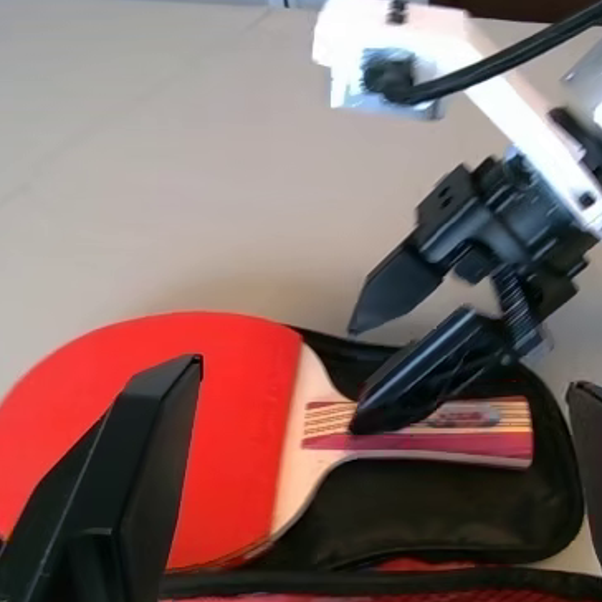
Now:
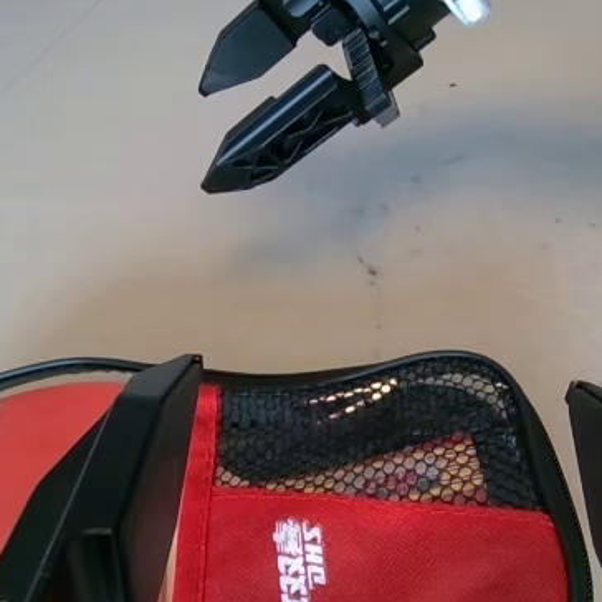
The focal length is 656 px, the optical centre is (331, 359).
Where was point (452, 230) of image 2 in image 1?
hidden
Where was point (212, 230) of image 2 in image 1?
[332, 218]
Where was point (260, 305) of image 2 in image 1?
hidden
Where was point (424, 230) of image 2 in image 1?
hidden
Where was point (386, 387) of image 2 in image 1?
hidden
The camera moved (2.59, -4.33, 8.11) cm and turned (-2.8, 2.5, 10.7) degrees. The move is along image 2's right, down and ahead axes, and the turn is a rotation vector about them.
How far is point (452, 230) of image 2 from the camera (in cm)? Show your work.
Match in image 1: hidden, so can't triangulate
Depth by eye ~ 32.1 cm
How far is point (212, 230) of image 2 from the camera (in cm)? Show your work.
Match in image 1: (332, 218)
Lens distortion: small
Without the rotation = (332, 218) rotated by (2.8, -2.5, -10.7) degrees = (274, 189)
Shift in x = 274 - 212 = 62 px
Pixels from centre = 274 - 331 = -57 px
Depth = (focal length * move right - pixels from centre * move ahead) / shift = (656 * 2.59 - (-57) * 8.11) / 62 = (1699.04 - (-462.27)) / 62 = 2161.31 / 62 = 34.9 cm
